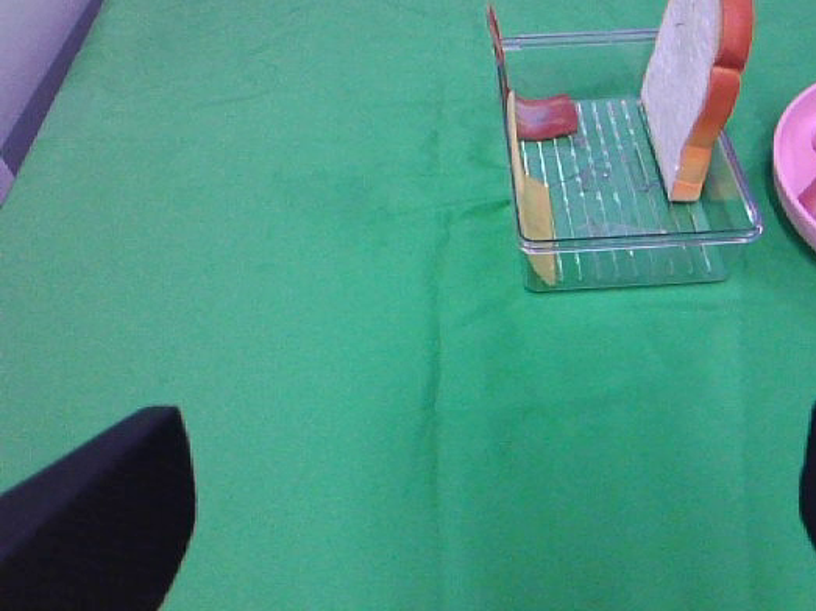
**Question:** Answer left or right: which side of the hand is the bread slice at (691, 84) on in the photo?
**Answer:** right

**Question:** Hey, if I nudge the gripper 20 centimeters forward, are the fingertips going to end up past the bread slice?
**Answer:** No

